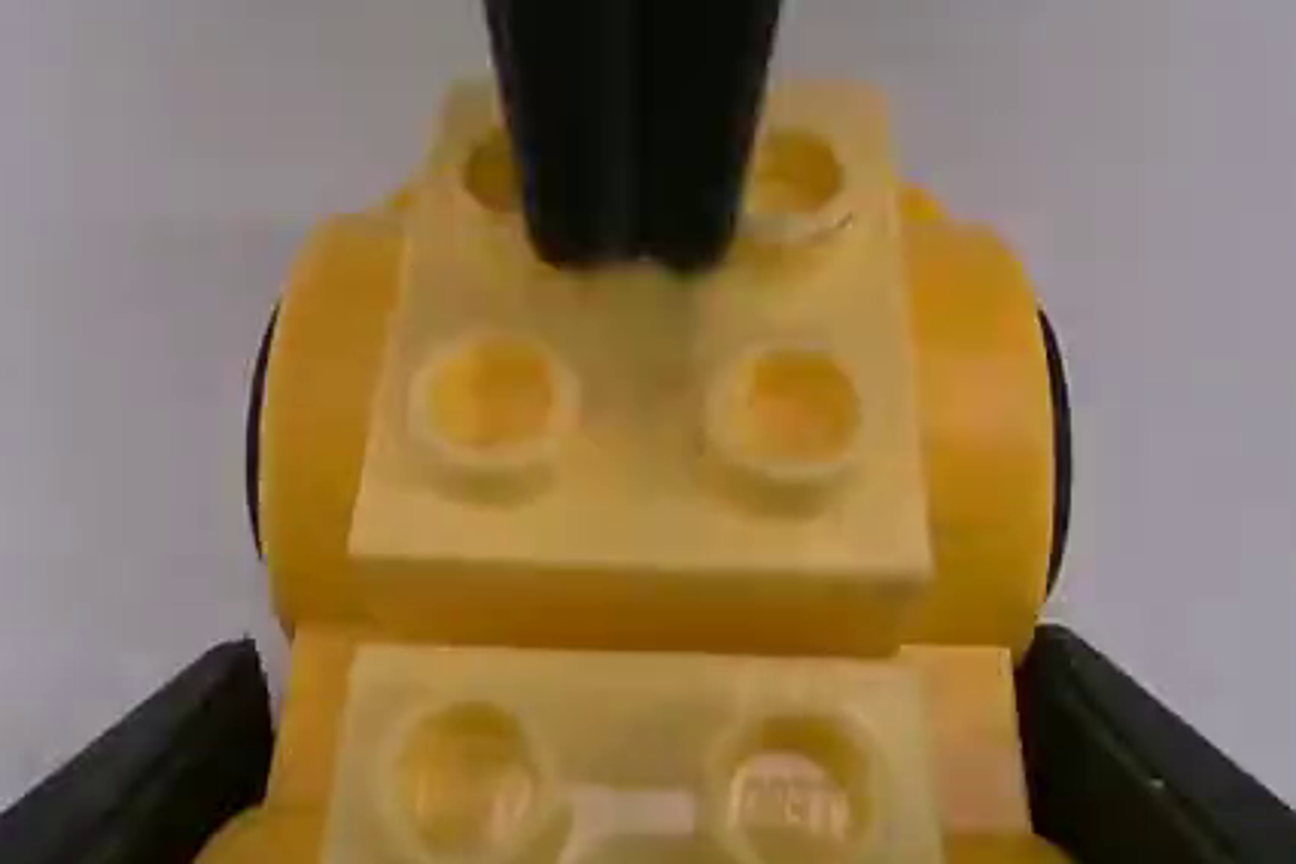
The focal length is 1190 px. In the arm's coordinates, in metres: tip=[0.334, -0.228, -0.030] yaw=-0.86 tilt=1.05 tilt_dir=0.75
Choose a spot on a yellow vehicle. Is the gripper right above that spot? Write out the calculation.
Yellow vehicle: pixel (640, 564)
Spot straight below the gripper: (640, 704)
Gap right in the picture ≈ 0.003 m
Gap up in the picture ≈ -0.001 m
Picture right, in the arm's axes = (cos(yaw), sin(yaw)) = (cos(-0.86), sin(-0.86)) = (0.652, -0.758)
Picture up, in the arm's axes = (-sin(yaw), cos(yaw)) = (0.758, 0.652)
Move = gap right · picture right + gap up · picture up = 0.003 · (0.652, -0.758) + (-0.001) · (0.758, 0.652) = (0.001, -0.003) m
New position = tip + move = (0.334, -0.228) + (0.001, -0.003) = (0.335, -0.231) m
Distance to move = √(0.001² + (-0.003)²) = 0.003 m
Lined up (within 0.02 m)? 0.003 < 0.02, so yes
